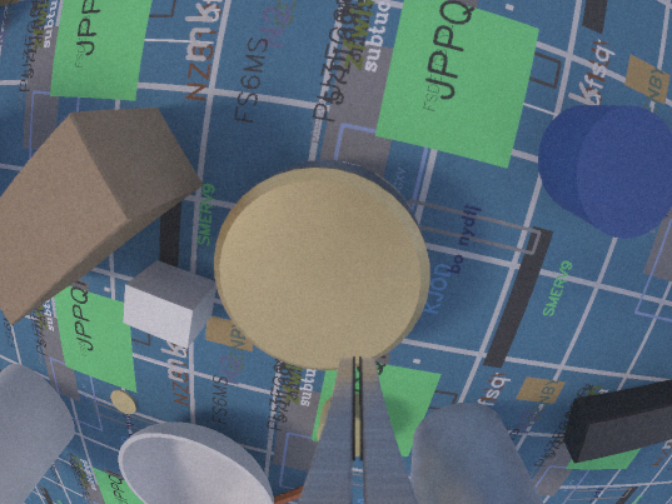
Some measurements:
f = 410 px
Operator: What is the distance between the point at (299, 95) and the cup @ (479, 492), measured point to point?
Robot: About 7.1in apart.
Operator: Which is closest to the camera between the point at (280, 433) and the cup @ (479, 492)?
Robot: Closer: the cup @ (479, 492)
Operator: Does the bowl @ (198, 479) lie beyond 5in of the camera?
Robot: yes
